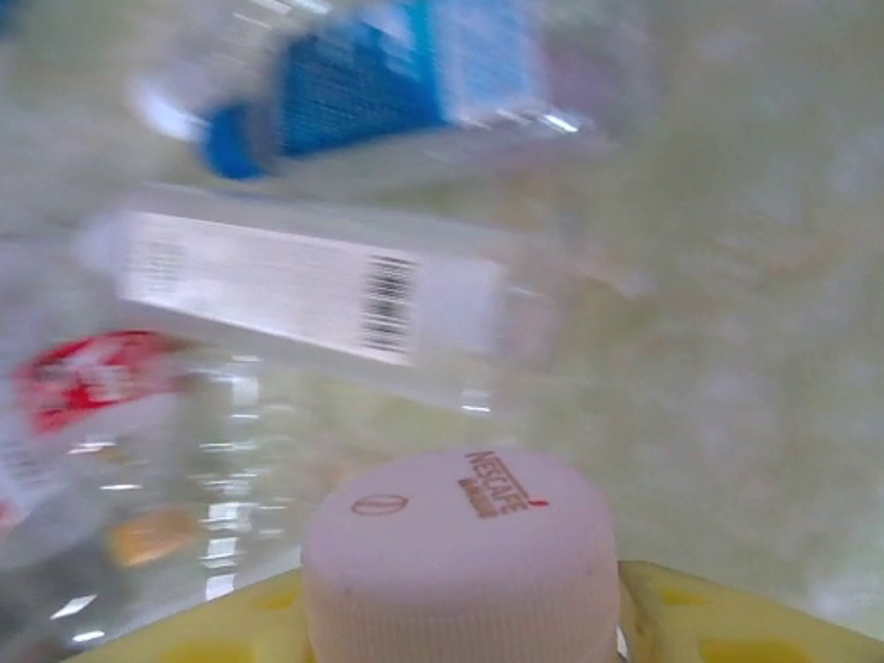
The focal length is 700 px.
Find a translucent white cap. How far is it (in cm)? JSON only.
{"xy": [460, 577], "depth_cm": 6.3}
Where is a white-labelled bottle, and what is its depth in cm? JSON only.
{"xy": [29, 523], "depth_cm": 30.8}
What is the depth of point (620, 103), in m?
0.226
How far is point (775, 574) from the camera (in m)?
0.211
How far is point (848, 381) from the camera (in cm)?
19.9
